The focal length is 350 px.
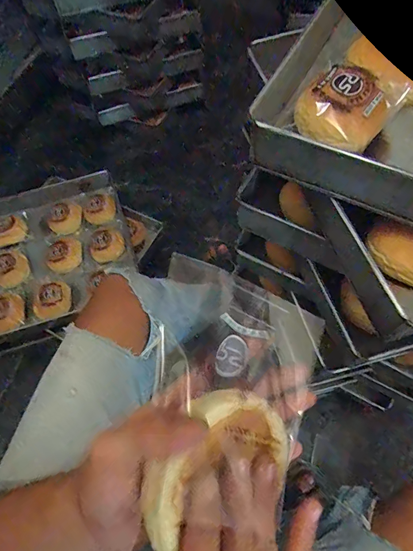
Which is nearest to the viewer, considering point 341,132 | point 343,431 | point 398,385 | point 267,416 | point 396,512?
point 267,416

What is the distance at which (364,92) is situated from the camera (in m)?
0.34

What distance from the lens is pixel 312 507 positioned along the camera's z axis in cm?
21.5

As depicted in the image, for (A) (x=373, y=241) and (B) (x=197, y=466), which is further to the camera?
(A) (x=373, y=241)

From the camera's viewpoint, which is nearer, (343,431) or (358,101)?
(358,101)

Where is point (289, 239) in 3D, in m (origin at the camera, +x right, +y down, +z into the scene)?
(0.119, -0.052, 0.502)

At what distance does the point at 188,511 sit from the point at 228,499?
0.073 ft

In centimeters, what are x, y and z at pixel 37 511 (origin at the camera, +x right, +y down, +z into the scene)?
(-11.1, 15.5, 23.1)

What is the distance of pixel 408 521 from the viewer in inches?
16.23

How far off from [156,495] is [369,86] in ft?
1.27

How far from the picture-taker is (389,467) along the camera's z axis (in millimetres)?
857

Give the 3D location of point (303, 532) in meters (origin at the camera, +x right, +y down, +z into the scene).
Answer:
(0.058, 0.154, 0.211)

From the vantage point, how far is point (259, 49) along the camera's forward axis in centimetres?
46.6

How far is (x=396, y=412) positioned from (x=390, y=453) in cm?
9.8

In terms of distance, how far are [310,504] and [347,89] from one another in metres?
0.35

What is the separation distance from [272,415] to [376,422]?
81.0 cm

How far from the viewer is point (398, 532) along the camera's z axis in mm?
404

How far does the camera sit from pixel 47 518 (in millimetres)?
228

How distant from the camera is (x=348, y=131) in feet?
1.12

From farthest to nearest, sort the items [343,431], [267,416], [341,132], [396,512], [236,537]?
[343,431] → [396,512] → [341,132] → [267,416] → [236,537]

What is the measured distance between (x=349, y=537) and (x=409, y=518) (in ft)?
0.24

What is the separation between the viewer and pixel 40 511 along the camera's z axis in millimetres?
231

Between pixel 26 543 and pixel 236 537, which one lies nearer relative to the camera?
pixel 236 537
